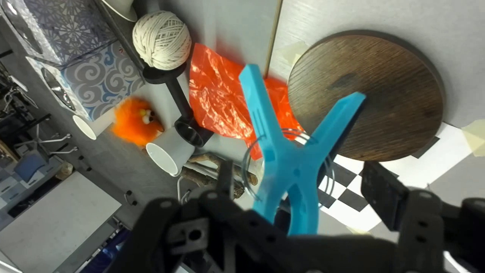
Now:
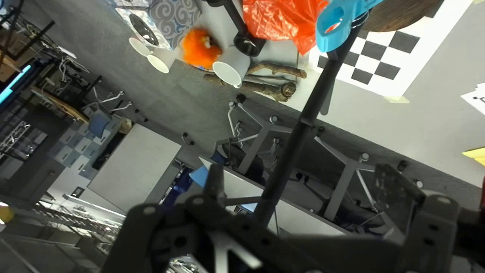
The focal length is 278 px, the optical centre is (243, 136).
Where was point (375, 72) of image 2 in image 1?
[339, 198]
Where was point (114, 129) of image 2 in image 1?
[50, 173]
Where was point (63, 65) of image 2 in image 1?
[9, 95]
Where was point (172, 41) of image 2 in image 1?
[93, 111]
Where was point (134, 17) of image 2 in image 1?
[47, 72]
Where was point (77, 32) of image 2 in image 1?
hidden
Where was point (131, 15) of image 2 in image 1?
[43, 69]
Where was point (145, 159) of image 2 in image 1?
[75, 213]
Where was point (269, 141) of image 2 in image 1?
hidden
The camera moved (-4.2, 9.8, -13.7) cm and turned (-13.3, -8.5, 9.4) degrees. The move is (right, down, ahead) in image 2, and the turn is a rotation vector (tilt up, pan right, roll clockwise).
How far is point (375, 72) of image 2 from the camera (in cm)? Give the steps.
In image 1: (339, 198)
Lens distortion: small
Without the rotation = (339, 198) rotated by (13.3, 8.5, -9.4) degrees = (390, 114)
Disparity in y = 114 - 72 = 42 px
Pixels from centre = 114 - 136 = -22 px
Depth = (focal length * move down - pixels from centre * move ahead) / disparity = (278 * 9.8 - (-22) * (-13.7)) / 42 = (2724.4 - 301.4) / 42 = 2423 / 42 = 57.7 cm
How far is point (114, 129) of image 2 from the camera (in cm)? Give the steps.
In image 1: (50, 173)
Lens distortion: small
Without the rotation = (50, 173) rotated by (13.3, 8.5, -9.4) degrees = (111, 133)
Disparity in y = 133 - 129 = 4 px, too small to triangulate
Estimated depth ~ 579.9 cm
